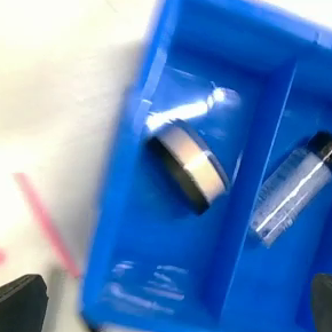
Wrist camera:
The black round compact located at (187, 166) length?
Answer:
approximately 5.5 centimeters
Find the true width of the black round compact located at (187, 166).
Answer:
approximately 3.1 centimeters
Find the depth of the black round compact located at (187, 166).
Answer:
approximately 27.1 centimeters
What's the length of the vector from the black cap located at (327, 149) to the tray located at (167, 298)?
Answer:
approximately 15.7 centimeters
